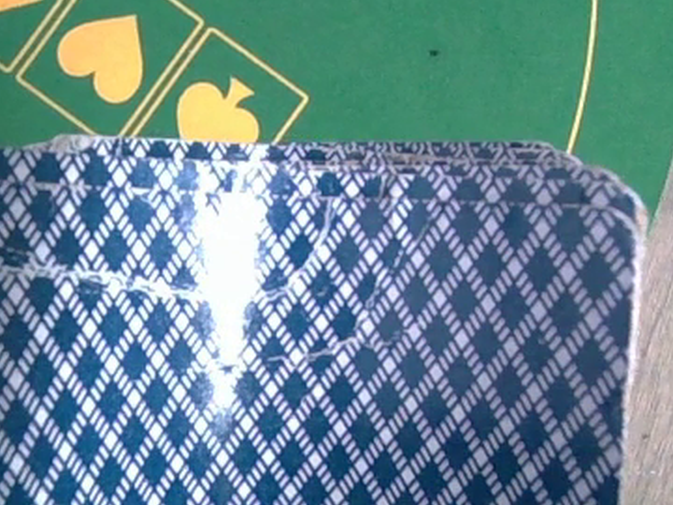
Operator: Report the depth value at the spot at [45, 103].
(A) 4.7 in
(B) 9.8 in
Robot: (B) 9.8 in
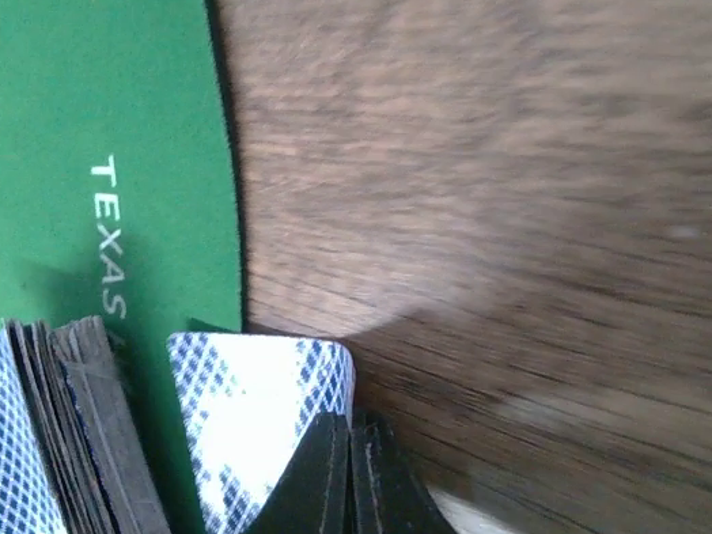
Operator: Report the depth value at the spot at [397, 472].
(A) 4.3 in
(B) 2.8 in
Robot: (B) 2.8 in
